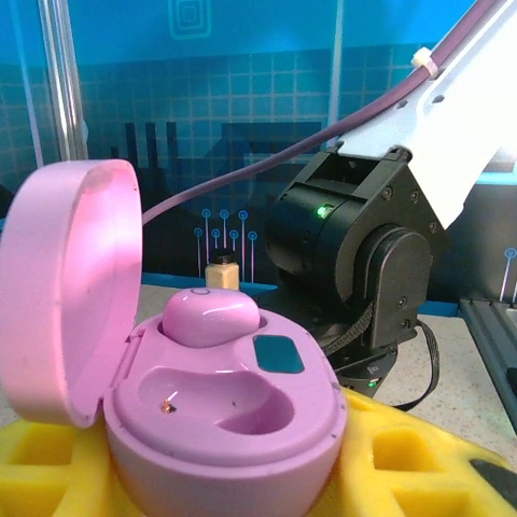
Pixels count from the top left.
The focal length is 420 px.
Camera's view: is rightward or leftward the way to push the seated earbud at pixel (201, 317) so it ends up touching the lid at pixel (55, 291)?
Leftward.

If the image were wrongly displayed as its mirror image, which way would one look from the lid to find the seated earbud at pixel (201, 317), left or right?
Left.

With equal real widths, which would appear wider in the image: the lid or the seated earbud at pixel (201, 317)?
The lid.

